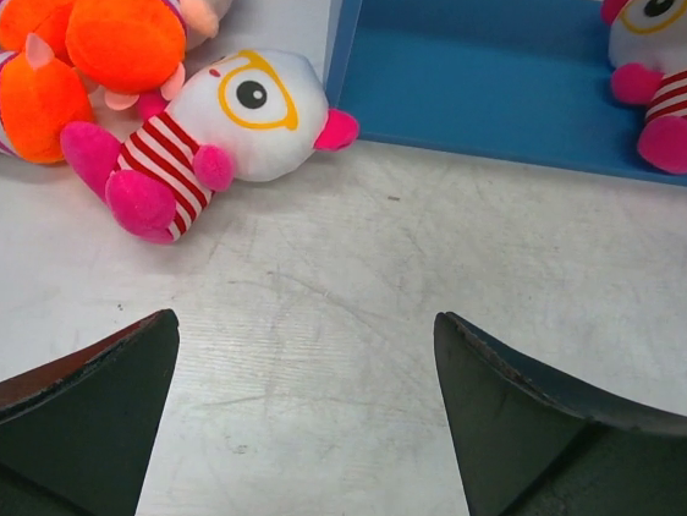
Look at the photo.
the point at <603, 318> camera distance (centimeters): 40.3
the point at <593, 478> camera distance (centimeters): 6.3
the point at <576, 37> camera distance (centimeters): 48.4
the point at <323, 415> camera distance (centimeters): 34.5
